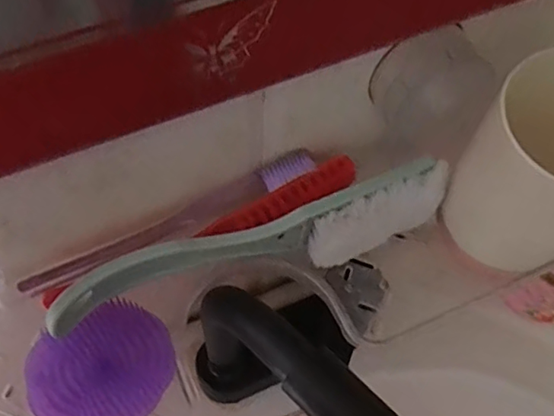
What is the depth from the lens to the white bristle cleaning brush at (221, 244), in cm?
30.7
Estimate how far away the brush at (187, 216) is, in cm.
31.6
